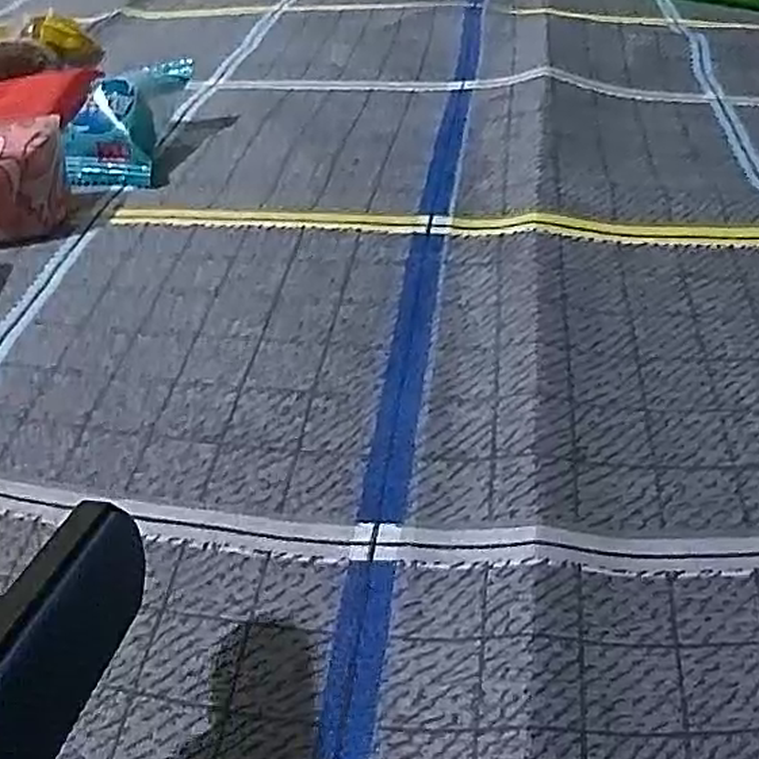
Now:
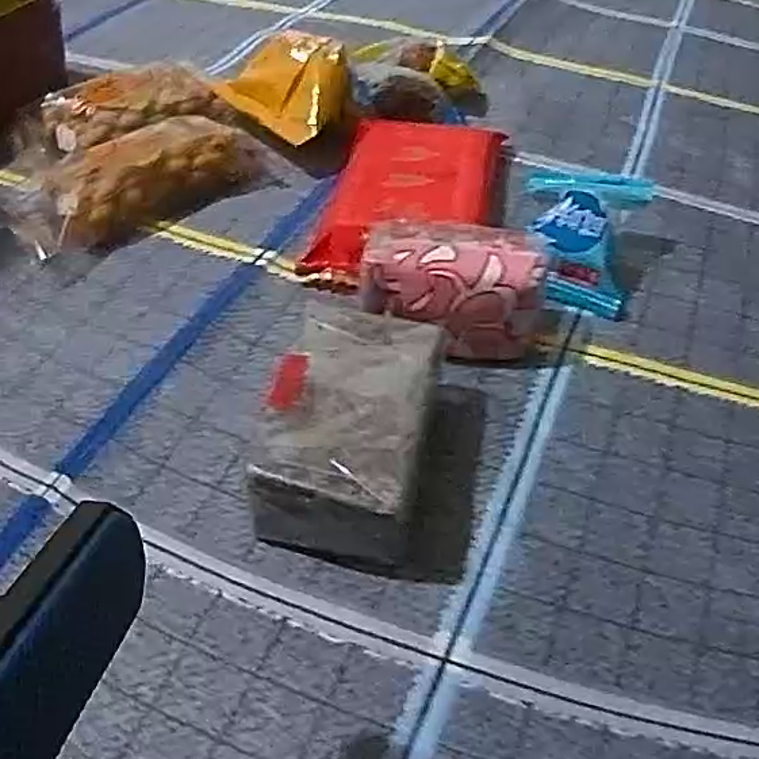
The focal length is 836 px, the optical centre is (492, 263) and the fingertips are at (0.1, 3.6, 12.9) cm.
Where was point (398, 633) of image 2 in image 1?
out of view
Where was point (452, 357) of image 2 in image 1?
out of view
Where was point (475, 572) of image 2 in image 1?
out of view
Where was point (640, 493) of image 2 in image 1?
[129, 315]
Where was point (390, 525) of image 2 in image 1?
out of view
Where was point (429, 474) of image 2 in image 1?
out of view
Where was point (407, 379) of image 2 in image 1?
out of view
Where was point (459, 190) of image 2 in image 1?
[21, 111]
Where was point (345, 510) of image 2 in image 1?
out of view
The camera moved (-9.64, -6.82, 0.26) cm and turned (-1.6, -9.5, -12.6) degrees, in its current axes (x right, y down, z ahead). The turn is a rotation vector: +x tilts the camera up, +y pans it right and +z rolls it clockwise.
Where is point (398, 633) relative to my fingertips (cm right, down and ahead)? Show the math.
In image 1: out of view, so can't triangulate
Estimated depth ≈ 16.6 cm
Right of the camera ≈ -2.0 cm
Down from the camera ≈ 7.9 cm
From the fingertips = (right, down, depth) - fingertips = (-2.0, 7.9, 16.6) - (0.1, 3.6, 12.9) = (-2.1, 4.3, 3.7) cm
Would the fingertips close on that exact spot? no
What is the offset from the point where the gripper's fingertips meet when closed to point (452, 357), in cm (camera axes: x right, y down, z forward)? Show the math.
In image 1: out of view, so can't triangulate
Estimated depth ≈ 24.0 cm
Right of the camera = (x - centre x) · depth / focal length = (452 - 492) · 24.0 / 836 = -1.1 cm
Down from the camera = (y - centre y) · depth / focal length = (357 - 263) · 24.0 / 836 = 2.7 cm
From the fingertips = (right, down, depth) - fingertips = (-1.1, 2.7, 24.0) - (0.1, 3.6, 12.9) = (-1.2, -0.9, 11.1) cm
Would the fingertips close on that exact spot? no
